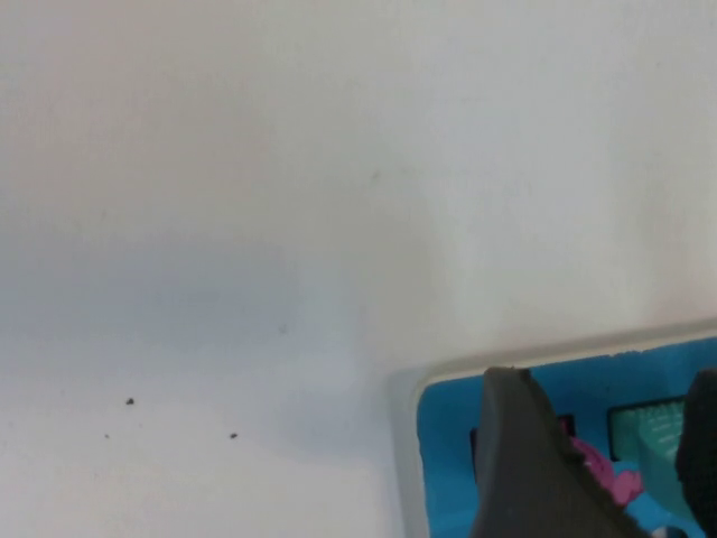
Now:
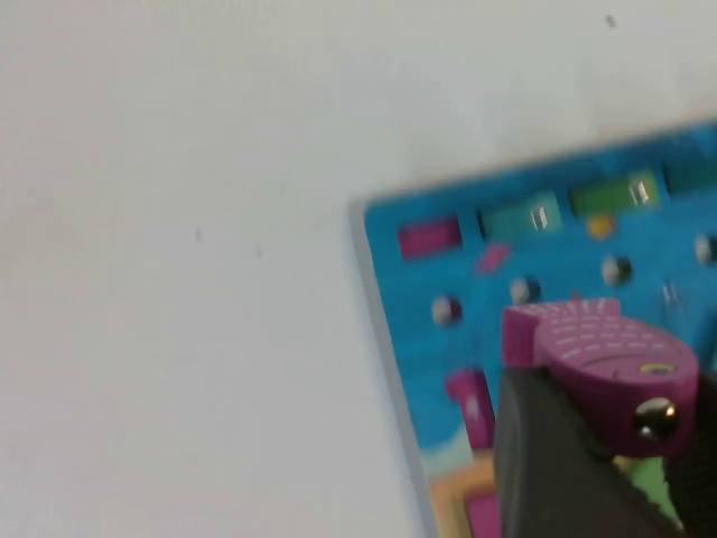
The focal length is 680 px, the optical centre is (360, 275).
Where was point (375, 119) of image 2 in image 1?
[431, 241]
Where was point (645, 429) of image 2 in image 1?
moved
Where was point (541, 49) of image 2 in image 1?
out of view
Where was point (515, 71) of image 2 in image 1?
[686, 179]
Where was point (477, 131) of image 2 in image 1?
[606, 279]
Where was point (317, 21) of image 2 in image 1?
[344, 54]
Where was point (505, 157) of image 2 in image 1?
[648, 327]
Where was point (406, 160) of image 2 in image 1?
[476, 317]
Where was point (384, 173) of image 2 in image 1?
[437, 334]
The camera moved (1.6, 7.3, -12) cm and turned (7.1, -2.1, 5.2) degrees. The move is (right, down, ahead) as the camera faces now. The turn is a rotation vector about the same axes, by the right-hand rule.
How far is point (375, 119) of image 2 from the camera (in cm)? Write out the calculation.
Same point in image 1: (431, 241)
Lens distortion: small
With the camera's turn undone = (431, 241) rotated by (-7.1, 2.1, -5.2) degrees = (457, 318)
Parallax in y = 318 - 119 = 199 px
Pixels from centre = 318 - 275 = 43 px
Depth = (focal length · move down - pixels from centre · move ahead) / parallax = (680 · 7.3 - 43 · (-12)) / 199 = (4964 - (-516)) / 199 = 5480 / 199 = 27.5 cm
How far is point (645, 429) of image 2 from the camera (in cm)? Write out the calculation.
Same point in image 1: it moved, so can't triangulate
Depth by eye ≈ 9.7 cm
